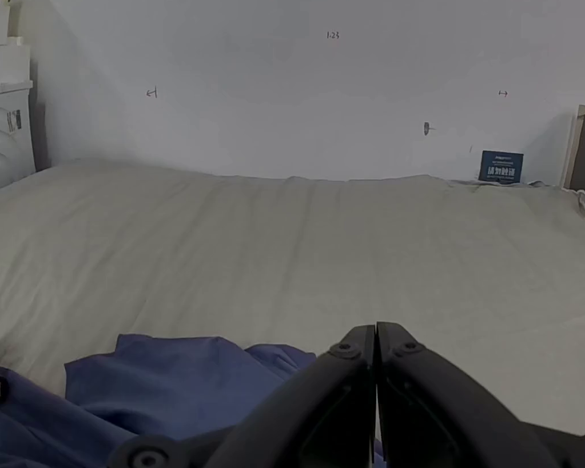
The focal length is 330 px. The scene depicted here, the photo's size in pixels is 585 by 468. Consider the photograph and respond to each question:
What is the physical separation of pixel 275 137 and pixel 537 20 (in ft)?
3.362

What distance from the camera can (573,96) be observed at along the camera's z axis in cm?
80.4

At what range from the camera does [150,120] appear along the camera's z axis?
3.567 feet

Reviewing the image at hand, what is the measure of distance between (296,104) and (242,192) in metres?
0.351

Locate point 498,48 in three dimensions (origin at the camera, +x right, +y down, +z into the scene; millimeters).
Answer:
(660, -617, 798)

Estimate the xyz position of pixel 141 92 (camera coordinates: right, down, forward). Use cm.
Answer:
(-57.4, -47.2, 104.9)

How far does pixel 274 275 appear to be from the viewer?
20.42 inches

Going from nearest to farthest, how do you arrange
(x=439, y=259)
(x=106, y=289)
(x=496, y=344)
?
(x=496, y=344) → (x=106, y=289) → (x=439, y=259)

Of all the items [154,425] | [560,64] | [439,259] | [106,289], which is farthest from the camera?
[560,64]

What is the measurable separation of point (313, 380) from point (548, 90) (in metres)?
1.274

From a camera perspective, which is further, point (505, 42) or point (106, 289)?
point (505, 42)

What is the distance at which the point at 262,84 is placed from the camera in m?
0.981

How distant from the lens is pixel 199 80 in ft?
3.293

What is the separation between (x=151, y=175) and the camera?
3.309 ft

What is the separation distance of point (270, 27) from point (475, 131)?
2.546 ft

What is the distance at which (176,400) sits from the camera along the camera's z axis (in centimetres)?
30.5

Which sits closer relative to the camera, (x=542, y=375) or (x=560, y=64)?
(x=542, y=375)

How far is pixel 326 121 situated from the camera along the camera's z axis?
1.002 m

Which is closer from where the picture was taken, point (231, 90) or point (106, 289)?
point (106, 289)

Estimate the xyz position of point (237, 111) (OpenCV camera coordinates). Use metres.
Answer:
(-0.196, -0.393, 1.030)

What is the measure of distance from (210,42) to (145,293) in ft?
2.791

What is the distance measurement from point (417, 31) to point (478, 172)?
539 mm

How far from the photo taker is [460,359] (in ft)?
1.100
